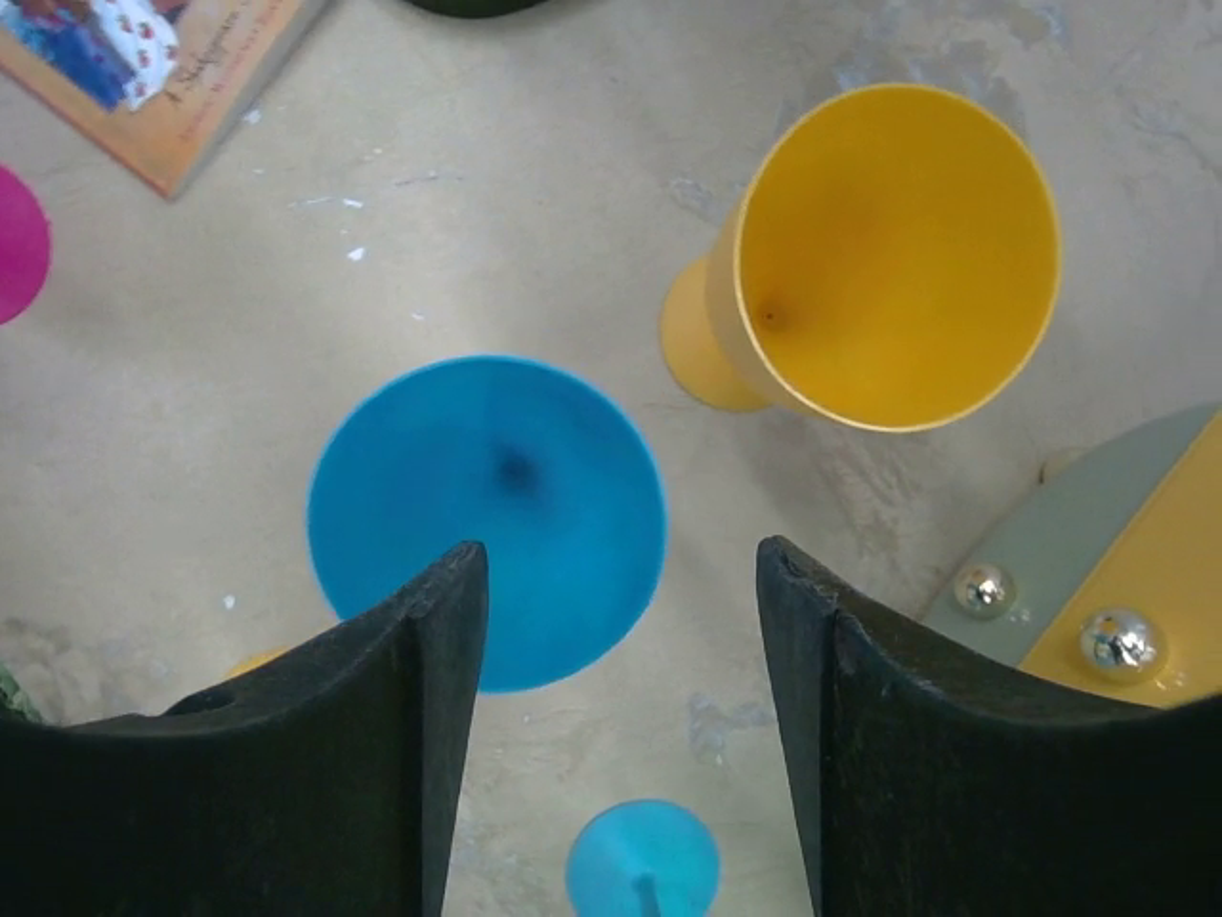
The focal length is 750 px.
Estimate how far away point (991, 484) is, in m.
0.363
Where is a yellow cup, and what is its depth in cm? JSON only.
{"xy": [871, 291], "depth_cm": 25.3}
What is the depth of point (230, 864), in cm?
5.8
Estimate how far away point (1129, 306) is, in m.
0.362
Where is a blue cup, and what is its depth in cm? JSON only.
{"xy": [503, 453], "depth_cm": 27.5}
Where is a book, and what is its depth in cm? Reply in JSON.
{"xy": [155, 77], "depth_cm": 30.8}
